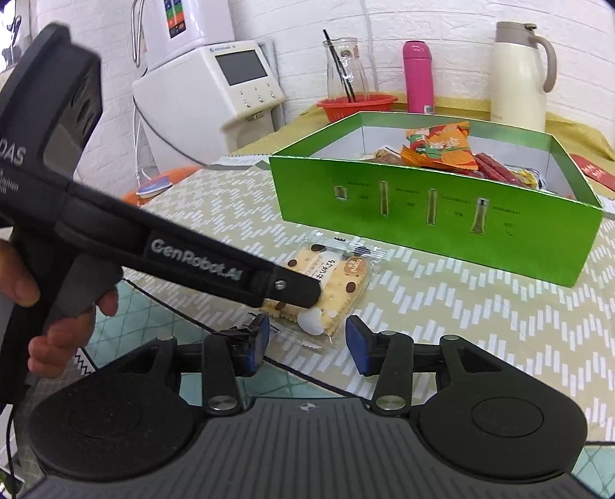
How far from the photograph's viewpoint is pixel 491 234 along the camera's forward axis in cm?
16.9

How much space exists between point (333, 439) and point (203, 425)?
1.04 inches

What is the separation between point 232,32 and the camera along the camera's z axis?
0.611m

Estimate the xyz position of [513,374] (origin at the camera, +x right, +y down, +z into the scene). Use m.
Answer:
(0.055, 0.034, 0.056)

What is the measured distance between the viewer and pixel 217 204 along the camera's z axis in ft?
1.141

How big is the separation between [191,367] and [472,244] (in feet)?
0.625

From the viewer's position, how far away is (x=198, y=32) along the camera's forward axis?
1.744ft

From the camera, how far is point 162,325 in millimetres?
193

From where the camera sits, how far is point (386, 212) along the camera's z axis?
211 mm

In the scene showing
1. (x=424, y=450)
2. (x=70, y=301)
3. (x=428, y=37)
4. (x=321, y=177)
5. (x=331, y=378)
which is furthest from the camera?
(x=428, y=37)

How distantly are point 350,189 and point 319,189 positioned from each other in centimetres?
3.0

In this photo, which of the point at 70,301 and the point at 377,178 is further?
the point at 377,178

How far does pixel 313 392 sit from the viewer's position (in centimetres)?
13.7

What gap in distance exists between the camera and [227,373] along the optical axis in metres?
0.067

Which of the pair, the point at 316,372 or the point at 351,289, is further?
the point at 351,289

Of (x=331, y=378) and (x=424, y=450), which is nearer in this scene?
(x=424, y=450)

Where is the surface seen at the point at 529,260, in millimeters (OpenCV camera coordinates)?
(158, 8, 159)

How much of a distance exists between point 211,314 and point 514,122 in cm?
60.4

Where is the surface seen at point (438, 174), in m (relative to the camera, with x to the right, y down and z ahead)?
(0.085, -0.049, 0.169)

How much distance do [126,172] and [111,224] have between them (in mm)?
1018

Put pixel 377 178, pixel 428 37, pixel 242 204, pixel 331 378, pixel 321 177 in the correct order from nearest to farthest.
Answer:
1. pixel 331 378
2. pixel 377 178
3. pixel 321 177
4. pixel 242 204
5. pixel 428 37

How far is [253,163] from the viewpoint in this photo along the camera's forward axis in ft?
1.558

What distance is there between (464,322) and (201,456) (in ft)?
0.532
